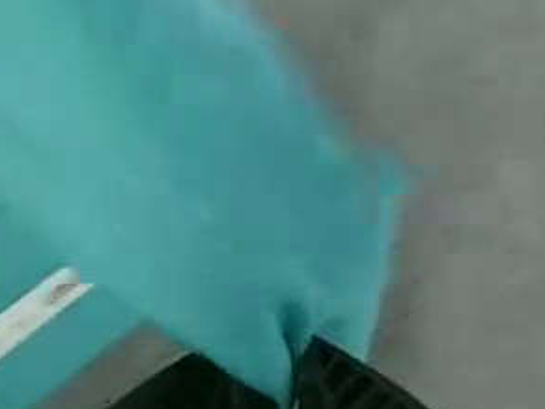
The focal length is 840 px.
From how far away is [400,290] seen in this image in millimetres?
317

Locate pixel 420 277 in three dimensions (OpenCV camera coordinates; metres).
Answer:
(0.057, 0.028, 0.323)

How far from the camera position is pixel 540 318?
36.9 cm

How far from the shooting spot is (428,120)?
31.0 centimetres

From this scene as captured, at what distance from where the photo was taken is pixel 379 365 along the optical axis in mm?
317

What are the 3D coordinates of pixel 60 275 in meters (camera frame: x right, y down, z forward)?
(-0.054, 0.018, 0.223)

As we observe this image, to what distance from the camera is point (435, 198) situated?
1.048 feet

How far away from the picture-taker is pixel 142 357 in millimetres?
245

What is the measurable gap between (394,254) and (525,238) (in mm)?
76

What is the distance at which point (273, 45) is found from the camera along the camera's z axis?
26.7cm

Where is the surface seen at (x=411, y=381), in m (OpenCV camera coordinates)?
(0.055, 0.070, 0.330)

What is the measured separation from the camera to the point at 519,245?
1.155 ft

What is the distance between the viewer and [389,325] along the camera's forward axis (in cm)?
31.7

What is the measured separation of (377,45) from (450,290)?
0.347ft

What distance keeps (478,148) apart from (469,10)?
5.4 cm
